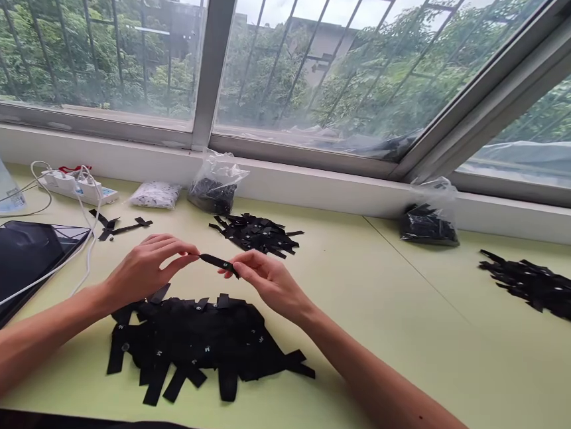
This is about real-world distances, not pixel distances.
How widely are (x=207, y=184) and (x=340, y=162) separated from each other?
48.3cm

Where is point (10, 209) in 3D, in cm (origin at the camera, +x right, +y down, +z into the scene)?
(-58.4, -0.8, 29.6)

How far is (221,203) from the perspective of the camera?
520 mm

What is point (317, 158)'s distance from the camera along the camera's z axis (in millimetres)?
716

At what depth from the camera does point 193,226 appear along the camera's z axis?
1.528 ft

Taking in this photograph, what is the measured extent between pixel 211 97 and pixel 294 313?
2.051 feet

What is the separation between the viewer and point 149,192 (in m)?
0.46

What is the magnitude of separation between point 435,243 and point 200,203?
67.5cm

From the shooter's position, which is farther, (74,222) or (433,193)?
(433,193)

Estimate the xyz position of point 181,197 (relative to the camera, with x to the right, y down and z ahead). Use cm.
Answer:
(-29.5, -6.3, 54.4)

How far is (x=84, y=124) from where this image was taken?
447 millimetres

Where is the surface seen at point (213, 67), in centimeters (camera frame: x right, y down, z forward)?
(-16.0, -45.6, 43.1)

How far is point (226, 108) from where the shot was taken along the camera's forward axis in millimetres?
5217

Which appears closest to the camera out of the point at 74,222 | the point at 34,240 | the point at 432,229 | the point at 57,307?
the point at 57,307

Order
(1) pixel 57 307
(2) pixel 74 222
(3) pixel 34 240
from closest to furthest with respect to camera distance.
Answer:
1. (1) pixel 57 307
2. (2) pixel 74 222
3. (3) pixel 34 240

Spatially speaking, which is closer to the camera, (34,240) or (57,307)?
(57,307)

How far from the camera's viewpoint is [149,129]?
509 mm

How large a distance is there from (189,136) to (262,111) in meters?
4.71

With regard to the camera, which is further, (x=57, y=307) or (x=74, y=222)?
(x=74, y=222)

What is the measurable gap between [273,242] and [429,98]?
6.205 feet

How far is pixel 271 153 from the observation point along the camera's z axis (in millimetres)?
644

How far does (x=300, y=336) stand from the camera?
1.145 feet

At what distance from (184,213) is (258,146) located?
35.3cm
